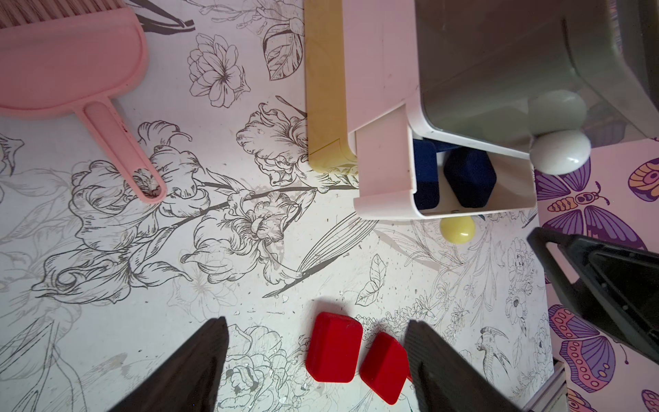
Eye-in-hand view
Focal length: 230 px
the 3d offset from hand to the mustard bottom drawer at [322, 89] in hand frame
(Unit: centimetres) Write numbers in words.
zero centimetres to the right, eight centimetres up and nineteen centimetres forward
